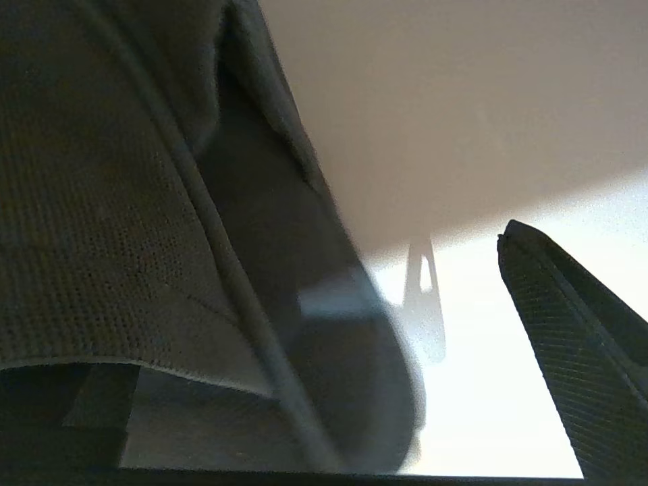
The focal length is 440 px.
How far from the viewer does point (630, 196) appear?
0.847ft

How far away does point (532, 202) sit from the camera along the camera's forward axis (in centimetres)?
24.3

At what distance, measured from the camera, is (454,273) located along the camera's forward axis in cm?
21.6

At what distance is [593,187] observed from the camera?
0.256 metres

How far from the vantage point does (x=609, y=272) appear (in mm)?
253

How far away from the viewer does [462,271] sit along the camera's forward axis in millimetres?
217

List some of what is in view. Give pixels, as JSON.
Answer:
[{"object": "slippers", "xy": [38, 203]}]
